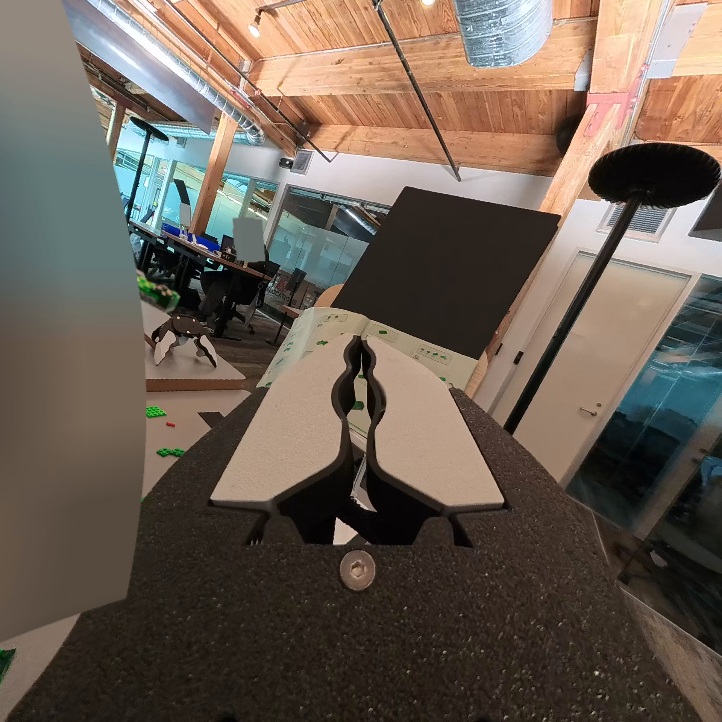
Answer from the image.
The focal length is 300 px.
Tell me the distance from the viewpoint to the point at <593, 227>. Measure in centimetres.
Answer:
311.1 centimetres
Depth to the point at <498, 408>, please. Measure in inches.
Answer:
141.0 inches
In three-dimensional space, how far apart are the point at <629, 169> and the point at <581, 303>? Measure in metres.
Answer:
0.532 metres
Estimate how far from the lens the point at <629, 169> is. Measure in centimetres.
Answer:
117.7 centimetres
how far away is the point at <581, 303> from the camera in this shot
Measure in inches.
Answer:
48.7 inches
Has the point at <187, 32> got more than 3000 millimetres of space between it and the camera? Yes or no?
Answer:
yes
